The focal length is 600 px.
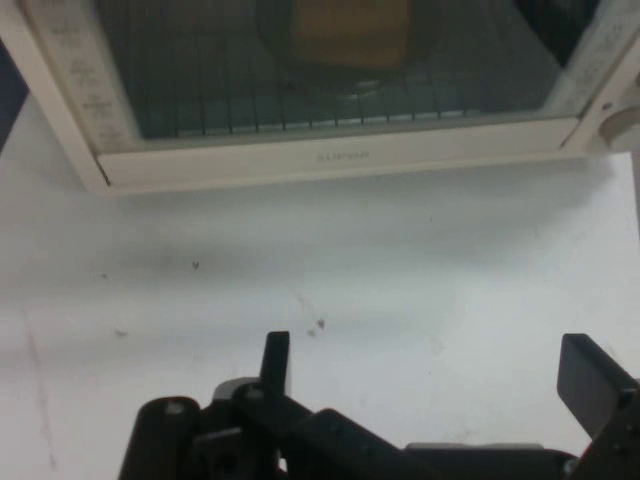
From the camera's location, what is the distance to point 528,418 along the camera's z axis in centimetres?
47.7

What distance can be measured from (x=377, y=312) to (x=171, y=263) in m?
0.183

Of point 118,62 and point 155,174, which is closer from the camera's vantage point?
point 118,62

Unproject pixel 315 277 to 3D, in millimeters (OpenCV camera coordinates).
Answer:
(-4, 33, 525)

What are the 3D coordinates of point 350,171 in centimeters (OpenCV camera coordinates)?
(2.6, -6.0, 53.1)

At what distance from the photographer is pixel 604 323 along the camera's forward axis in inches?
20.23

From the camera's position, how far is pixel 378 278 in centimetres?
52.6

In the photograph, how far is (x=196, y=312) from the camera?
0.507 meters

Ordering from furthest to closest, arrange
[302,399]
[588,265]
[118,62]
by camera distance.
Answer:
[588,265], [302,399], [118,62]

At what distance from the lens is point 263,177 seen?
1.718ft

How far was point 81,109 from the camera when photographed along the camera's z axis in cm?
42.7

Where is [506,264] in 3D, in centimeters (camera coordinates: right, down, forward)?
(16.4, 2.2, 53.5)

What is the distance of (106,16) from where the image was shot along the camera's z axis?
0.369m

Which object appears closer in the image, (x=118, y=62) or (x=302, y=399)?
(x=118, y=62)

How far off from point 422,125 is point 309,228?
135mm

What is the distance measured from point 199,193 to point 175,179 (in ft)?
0.155

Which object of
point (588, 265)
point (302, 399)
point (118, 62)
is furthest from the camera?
point (588, 265)

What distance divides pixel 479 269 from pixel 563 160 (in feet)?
0.488

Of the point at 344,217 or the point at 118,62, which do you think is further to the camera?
the point at 344,217

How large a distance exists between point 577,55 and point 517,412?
10.83 inches

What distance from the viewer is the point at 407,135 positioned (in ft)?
1.627

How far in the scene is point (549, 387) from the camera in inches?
19.24

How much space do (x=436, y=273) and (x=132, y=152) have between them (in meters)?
0.273
